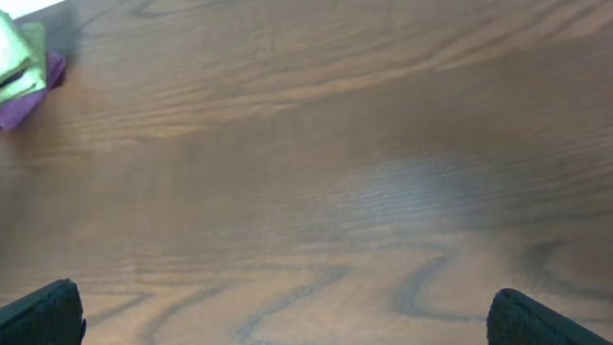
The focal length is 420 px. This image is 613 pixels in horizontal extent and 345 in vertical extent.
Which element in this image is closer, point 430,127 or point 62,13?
point 430,127

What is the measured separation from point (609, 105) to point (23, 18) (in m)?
0.86

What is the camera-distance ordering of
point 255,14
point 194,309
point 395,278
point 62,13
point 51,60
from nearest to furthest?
point 395,278 < point 194,309 < point 255,14 < point 51,60 < point 62,13

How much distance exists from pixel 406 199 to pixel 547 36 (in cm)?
20.3

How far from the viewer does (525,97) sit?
0.38 meters

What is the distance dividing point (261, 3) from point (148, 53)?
6.72 inches

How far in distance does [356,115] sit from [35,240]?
39.5cm

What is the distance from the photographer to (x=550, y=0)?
40.9cm

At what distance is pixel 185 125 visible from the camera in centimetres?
48.0

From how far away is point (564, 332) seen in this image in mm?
75

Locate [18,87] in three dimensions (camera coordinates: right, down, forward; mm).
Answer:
(-397, -118, 551)

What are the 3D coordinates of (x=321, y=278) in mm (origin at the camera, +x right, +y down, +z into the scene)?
(12, 90, 360)

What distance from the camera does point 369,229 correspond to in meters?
0.37

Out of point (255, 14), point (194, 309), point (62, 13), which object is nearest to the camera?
point (194, 309)

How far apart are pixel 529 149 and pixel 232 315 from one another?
0.950 ft

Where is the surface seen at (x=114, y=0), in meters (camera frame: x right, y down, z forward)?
(-0.306, -0.275, 0.644)

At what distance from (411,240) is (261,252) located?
0.13 metres

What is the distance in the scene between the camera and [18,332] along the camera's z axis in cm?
7.1

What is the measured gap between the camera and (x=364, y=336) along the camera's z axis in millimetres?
331

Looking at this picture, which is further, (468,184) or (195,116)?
(195,116)

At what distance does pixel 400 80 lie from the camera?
421 millimetres

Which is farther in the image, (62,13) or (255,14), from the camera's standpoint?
(62,13)

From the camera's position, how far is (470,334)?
0.31 meters
